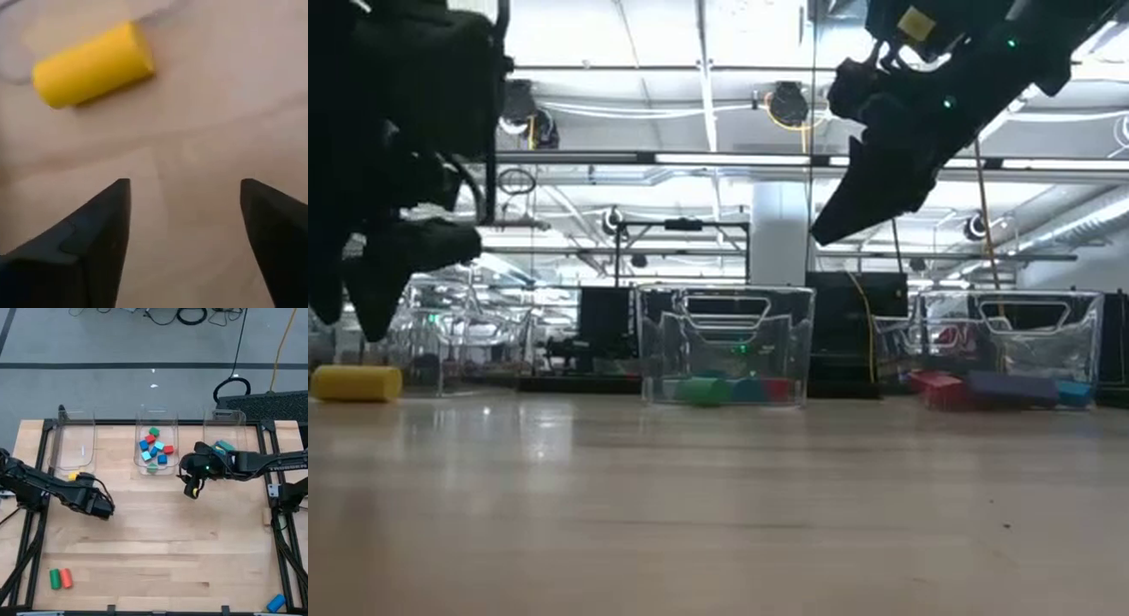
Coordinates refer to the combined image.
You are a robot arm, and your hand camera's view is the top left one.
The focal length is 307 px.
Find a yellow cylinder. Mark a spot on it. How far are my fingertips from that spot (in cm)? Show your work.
Where the fingertips would meet: at (182, 194), depth ≈ 11.0 cm
Yellow cylinder: at (94, 64), depth ≈ 15.7 cm
Forward = object depth − fingertip depth = 15.7 − 11.0 = 4.7 cm
Right of the fingertips ≈ -4.1 cm
Down from the fingertips ≈ -5.8 cm
Total distance = √(forward² + right² + down²) = √(4.7² + (-4.1)² + (-5.8)²) = 8.5 cm
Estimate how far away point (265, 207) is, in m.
0.083
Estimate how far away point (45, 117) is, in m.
0.193
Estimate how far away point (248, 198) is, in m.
0.095
